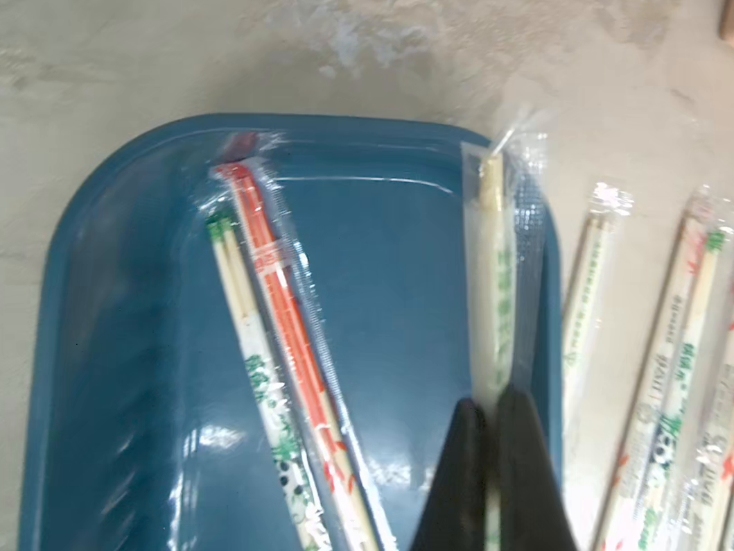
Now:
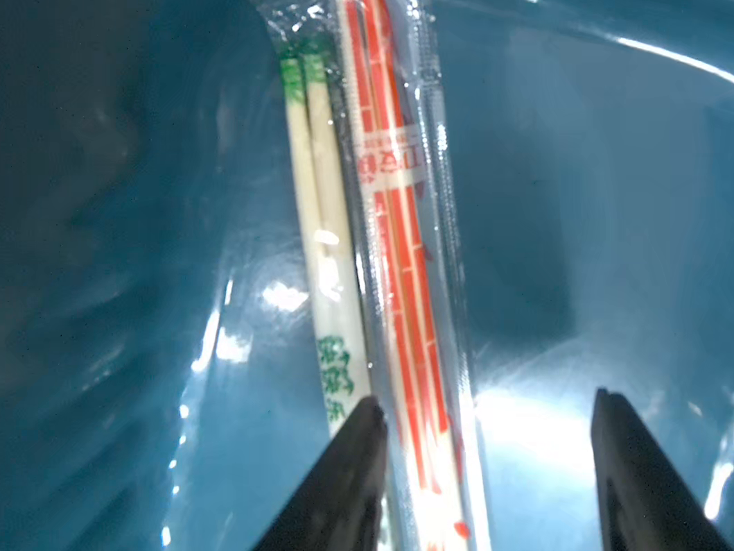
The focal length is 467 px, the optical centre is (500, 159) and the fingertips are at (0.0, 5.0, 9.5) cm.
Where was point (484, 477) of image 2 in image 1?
[347, 422]
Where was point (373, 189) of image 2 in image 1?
[264, 274]
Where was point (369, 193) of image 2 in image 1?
[261, 277]
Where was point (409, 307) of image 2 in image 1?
[291, 328]
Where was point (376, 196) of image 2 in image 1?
[265, 277]
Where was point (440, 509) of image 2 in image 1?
[327, 435]
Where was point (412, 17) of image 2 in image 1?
[271, 189]
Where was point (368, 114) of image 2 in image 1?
[256, 239]
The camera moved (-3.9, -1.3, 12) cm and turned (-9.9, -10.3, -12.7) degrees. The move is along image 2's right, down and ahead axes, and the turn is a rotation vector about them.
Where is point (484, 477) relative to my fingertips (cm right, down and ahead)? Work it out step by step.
In image 1: (347, 422)
Lens distortion: small
Without the rotation = (347, 422) rotated by (9.9, 10.3, 12.7) degrees = (404, 289)
Disparity in y = 289 - 477 = -188 px
Pixels from centre = 289 - 159 = 130 px
Depth = (focal length × move down - pixels from centre × move ahead) / disparity = (467 × (-1.3) - 130 × 12) / (-188) = (-607.1 - 1560) / (-188) = -2167.1 / (-188) = 11.5 cm
Right of the camera ≈ -0.4 cm
Down from the camera ≈ 7.3 cm
Offset = (right, down, depth) - fingertips = (-0.4, 7.3, 11.5) - (0.0, 5.0, 9.5) = (-0.4, 2.3, 2.0) cm
Between the fingers? no
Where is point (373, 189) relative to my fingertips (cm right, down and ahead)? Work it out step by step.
In image 1: (264, 274)
Lens distortion: small, but non-square pixels can throw off triangulation
Depth ≈ 9.8 cm
Right of the camera = (x - centre x) × depth / focal length = (373 - 500) × 9.8 / 467 = -2.7 cm
Down from the camera = (y - centre y) × depth / focal length = (189 - 159) × 9.8 / 467 = 0.6 cm
Offset = (right, down, depth) - fingertips = (-2.7, 0.6, 9.8) - (0.0, 5.0, 9.5) = (-2.7, -4.4, 0.3) cm
Between the fingers? no
